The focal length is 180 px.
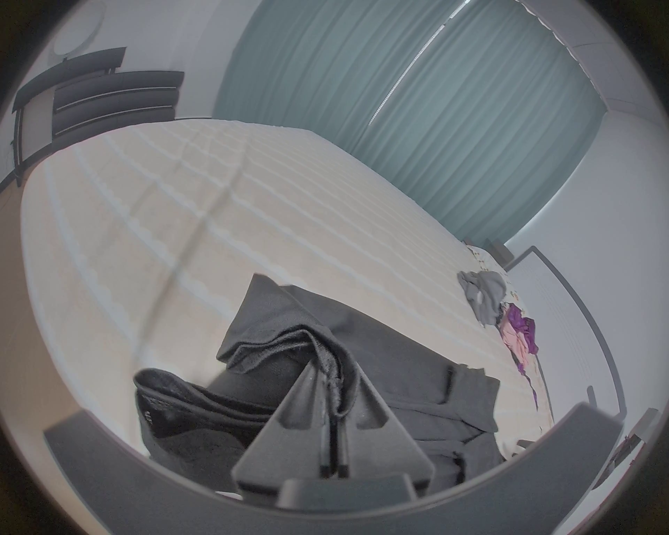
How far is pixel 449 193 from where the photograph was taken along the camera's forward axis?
131.2cm

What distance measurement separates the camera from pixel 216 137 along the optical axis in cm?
35.9

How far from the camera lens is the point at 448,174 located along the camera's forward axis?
1224 mm

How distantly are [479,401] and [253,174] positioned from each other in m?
0.582

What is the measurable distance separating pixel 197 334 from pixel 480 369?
44.1 centimetres

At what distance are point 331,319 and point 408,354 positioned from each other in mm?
118

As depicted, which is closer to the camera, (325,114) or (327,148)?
(327,148)

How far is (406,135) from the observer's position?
115.7 cm

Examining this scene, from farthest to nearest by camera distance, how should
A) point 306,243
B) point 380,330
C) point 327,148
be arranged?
point 327,148 > point 306,243 > point 380,330

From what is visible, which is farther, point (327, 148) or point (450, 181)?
point (450, 181)

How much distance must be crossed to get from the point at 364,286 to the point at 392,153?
1.438m

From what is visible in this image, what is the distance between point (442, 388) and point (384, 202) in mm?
634

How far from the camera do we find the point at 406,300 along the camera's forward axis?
31.5 centimetres

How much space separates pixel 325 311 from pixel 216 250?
0.143 meters

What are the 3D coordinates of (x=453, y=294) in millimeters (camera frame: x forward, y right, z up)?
(461, 345, -76)

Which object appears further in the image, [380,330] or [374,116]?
[374,116]

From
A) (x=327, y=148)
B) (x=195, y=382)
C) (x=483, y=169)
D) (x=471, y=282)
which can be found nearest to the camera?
(x=195, y=382)

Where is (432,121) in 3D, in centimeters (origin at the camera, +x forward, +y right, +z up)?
(102.9, 75.2, 111.0)

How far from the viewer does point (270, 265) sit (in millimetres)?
216

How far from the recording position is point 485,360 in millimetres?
338

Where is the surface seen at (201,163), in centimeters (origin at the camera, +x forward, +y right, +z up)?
(26.2, -24.6, 19.5)

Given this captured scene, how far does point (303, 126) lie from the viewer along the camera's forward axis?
1.324 meters

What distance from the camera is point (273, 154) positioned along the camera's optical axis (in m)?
0.447
